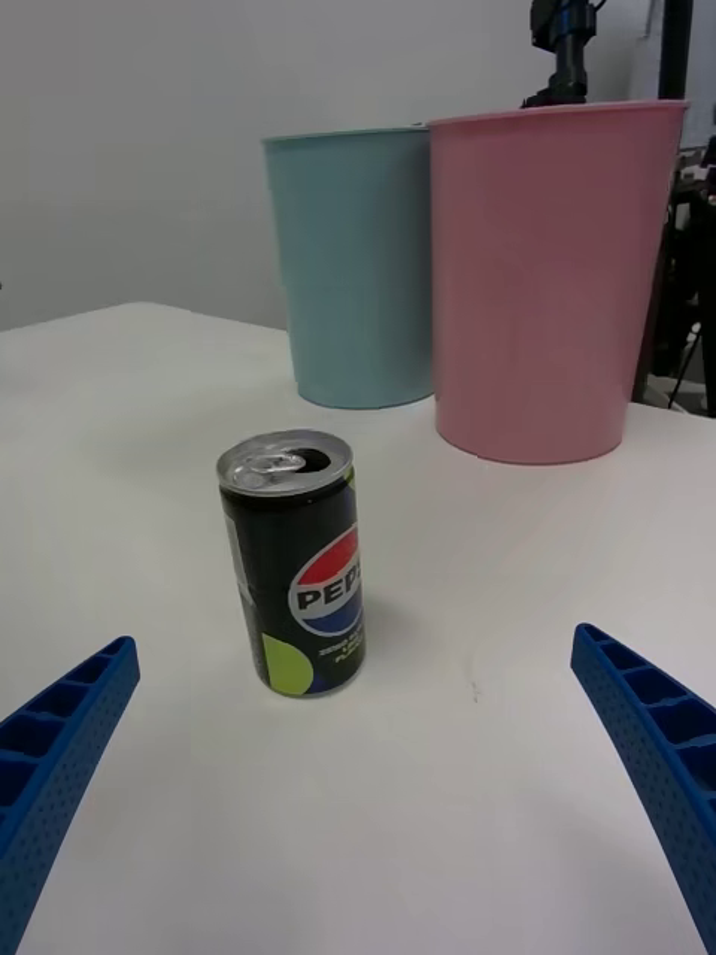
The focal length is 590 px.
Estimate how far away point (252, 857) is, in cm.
19.5
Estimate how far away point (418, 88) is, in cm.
208.5
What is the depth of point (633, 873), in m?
0.184
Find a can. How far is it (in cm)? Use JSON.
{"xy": [291, 525], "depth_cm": 21.0}
